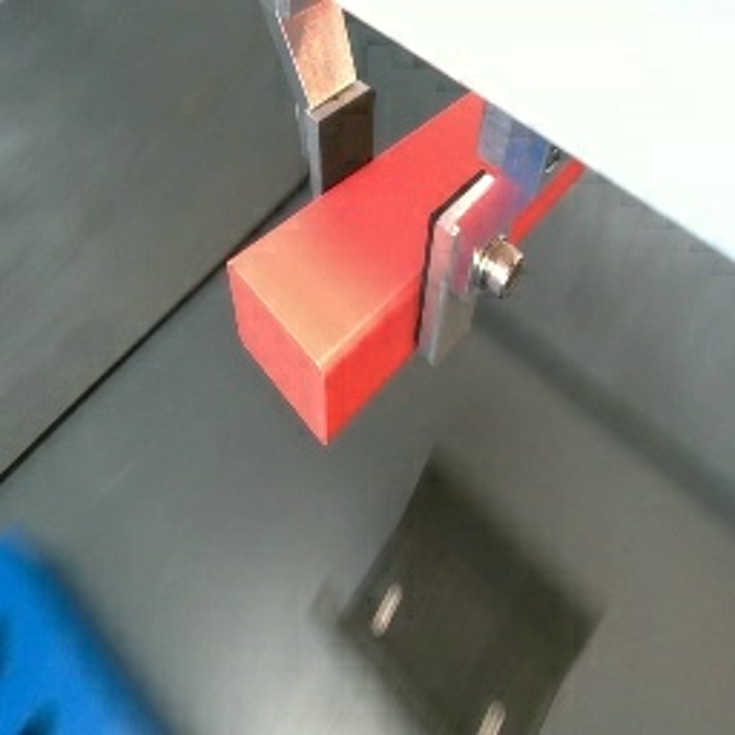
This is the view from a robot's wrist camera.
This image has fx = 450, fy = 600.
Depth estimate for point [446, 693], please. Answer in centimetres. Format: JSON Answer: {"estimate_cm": 26.5}
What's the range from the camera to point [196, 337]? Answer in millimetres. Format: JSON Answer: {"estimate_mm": 398}
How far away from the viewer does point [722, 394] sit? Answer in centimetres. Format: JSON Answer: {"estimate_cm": 30.0}
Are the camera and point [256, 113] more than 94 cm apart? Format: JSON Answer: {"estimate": false}
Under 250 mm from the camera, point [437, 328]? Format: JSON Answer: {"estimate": true}
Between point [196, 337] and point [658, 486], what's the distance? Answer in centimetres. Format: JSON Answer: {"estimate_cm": 37.6}
